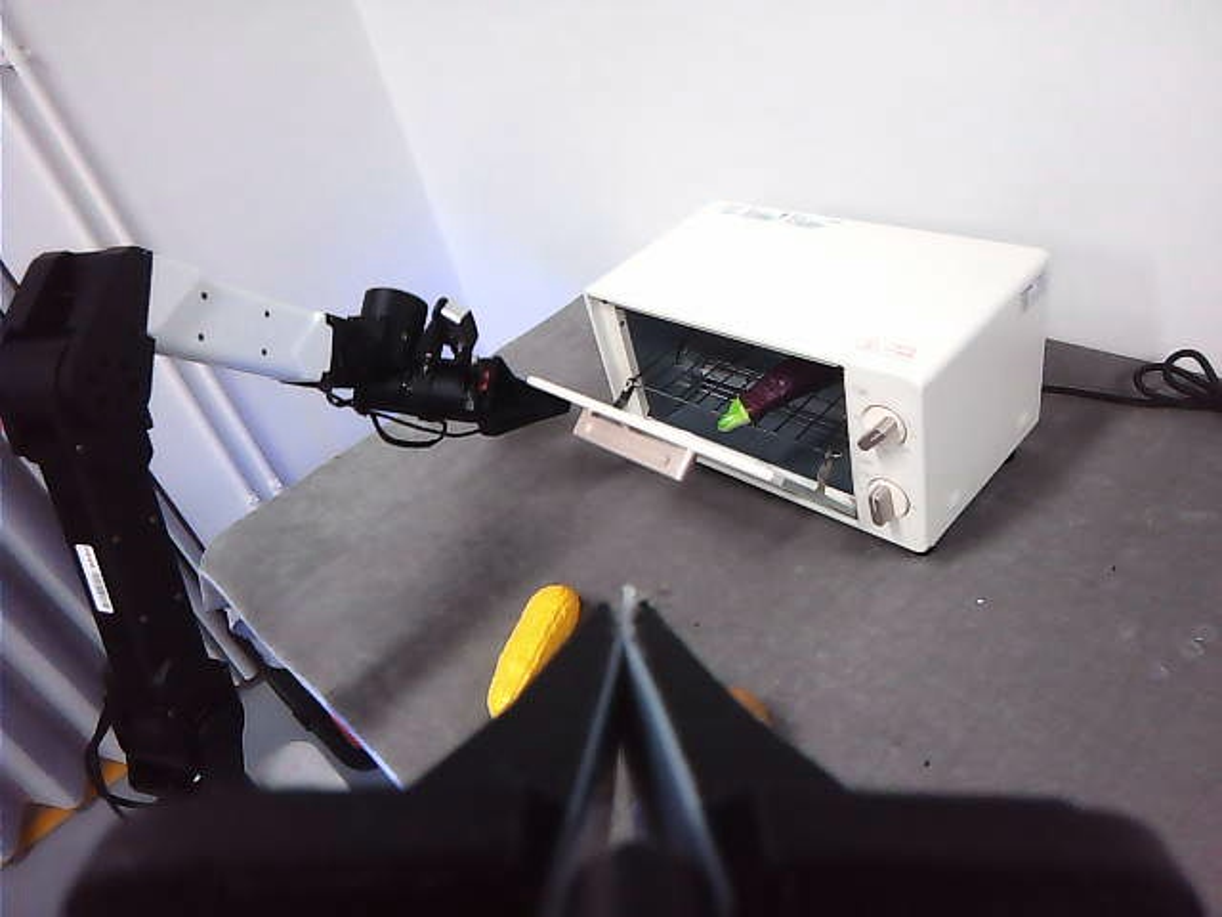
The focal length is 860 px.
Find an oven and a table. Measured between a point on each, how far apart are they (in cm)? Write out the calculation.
Oven: pixel (898, 306), depth ≈ 68.3 cm
Table: pixel (993, 631), depth ≈ 67.4 cm
Gap across the image ≈ 26.5 cm
Depth gap = 68.3 − 67.4 = 0.9 cm
Total distance = √(gap across the image² + depth gap²) = √(26.5² + 0.9²) = 26.5 cm
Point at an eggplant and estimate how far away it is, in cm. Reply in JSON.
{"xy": [764, 398], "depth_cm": 73.9}
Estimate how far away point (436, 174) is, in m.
1.555
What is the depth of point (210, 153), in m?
1.392
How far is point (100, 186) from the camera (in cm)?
131.7
